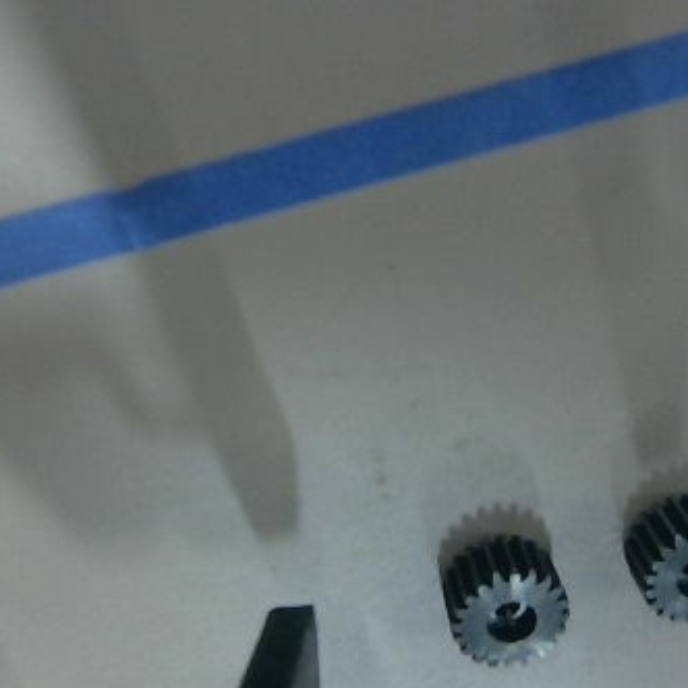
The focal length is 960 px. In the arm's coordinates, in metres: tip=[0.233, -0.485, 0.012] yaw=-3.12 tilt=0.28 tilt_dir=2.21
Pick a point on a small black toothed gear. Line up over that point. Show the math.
Small black toothed gear: pixel (686, 556)
Where the gripper would land: (505, 601)
Gap right in the picture ≈ 0.032 m
Gap up in the picture ≈ 0.006 m
Picture right, in the arm's axes = (cos(yaw), sin(yaw)) = (cos(-3.12), sin(-3.12)) = (-1.000, -0.022)
Picture up, in the arm's axes = (-sin(yaw), cos(yaw)) = (0.022, -1.000)
Move = gap right × picture right + gap up × picture up = 0.032 × (-1.000, -0.022) + 0.006 × (0.022, -1.000) = (-0.032, -0.007) m
Target = tip + move = (0.233, -0.485) + (-0.032, -0.007) = (0.201, -0.492) m
Length of the move = √((-0.032)² + (-0.007)²) = 0.033 m
Lined up before the move (within 0.02 m)? 0.033 ≥ 0.02, so no
